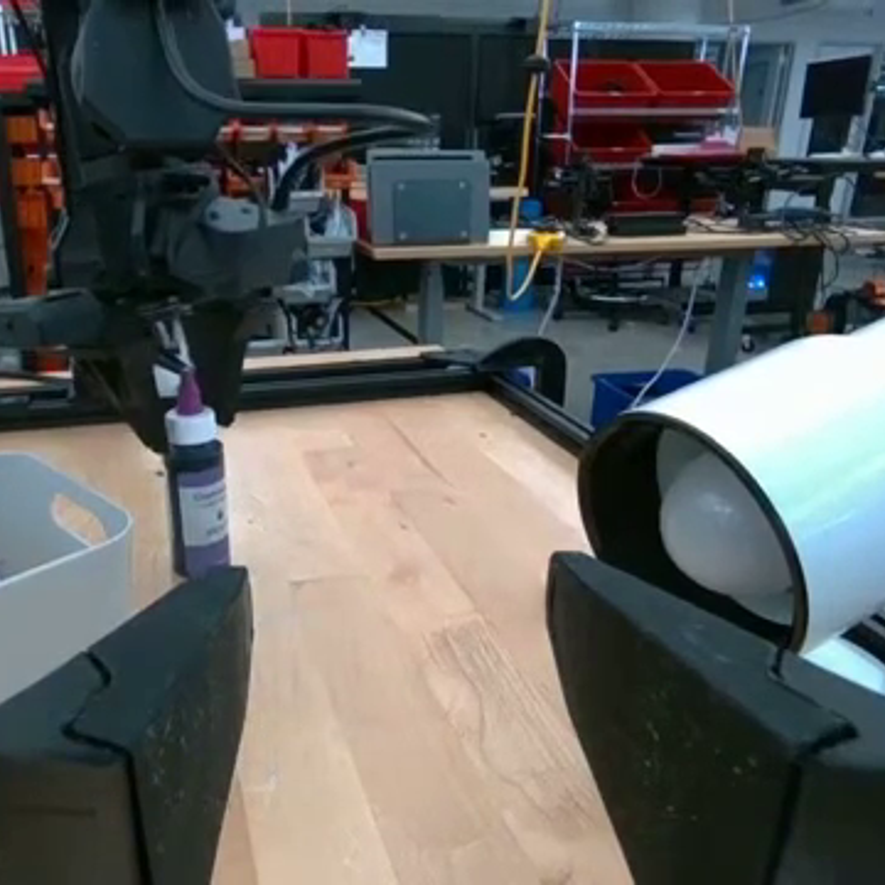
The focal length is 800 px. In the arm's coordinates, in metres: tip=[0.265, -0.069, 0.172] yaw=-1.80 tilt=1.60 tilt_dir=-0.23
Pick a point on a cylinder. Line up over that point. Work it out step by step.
Cylinder: pixel (839, 470)
Spot straight below the gripper: below the picture
Gap right in the picture ≈ 0.156 m
Gap up in the picture ≈ 0.146 m
Picture right, in the arm's axes = (cos(yaw), sin(yaw)) = (cos(-1.80), sin(-1.80)) = (-0.227, -0.974)
Picture up, in the arm's axes = (-sin(yaw), cos(yaw)) = (0.974, -0.227)
Move = gap right * picture right + gap up * picture up = 0.156 * (-0.227, -0.974) + 0.146 * (0.974, -0.227) = (0.107, -0.185) m
Target = tip + move = (0.265, -0.069) + (0.107, -0.185) = (0.372, -0.254) m
Distance to move = sqrt(0.107^2 + (-0.185)^2) = 0.214 m
Lined up before moving (within 0.02 m)? 0.214 >= 0.02, so no
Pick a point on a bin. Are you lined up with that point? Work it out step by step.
Bin: pixel (6, 601)
Spot straight below the gripper: below the picture
Gap right in the picture ≈ -0.129 m
Gap up in the picture ≈ 0.157 m
Picture right, in the arm's axes = (cos(yaw), sin(yaw)) = (cos(-1.80), sin(-1.80)) = (-0.227, -0.974)
Picture up, in the arm's axes = (-sin(yaw), cos(yaw)) = (0.974, -0.227)
Move = gap right * picture right + gap up * picture up = -0.129 * (-0.227, -0.974) + 0.157 * (0.974, -0.227) = (0.182, 0.090) m
Target = tip + move = (0.265, -0.069) + (0.182, 0.090) = (0.447, 0.021) m
Distance to move = sqrt(0.182^2 + 0.090^2) = 0.203 m
Lined up (within 0.02 m)? 0.203 >= 0.02, so no
